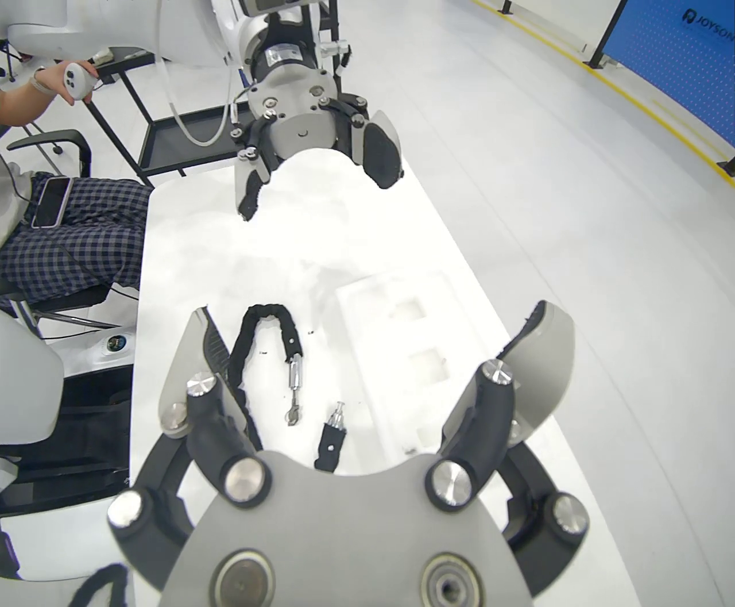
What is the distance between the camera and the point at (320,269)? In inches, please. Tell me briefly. Looking through the camera, the point at (320,269) is about 19.8in away.
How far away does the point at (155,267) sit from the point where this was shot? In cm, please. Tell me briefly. The range from the camera to the point at (155,267) is 51.1cm.
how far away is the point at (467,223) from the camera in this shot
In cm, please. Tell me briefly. From the viewpoint of this photo, the point at (467,223) is 131.9cm away.
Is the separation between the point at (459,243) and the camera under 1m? no
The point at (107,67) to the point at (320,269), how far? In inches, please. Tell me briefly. The distance from the point at (107,67) to the point at (320,269) is 34.9in.
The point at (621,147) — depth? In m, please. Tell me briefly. Looking through the camera, the point at (621,147) is about 1.585m away.
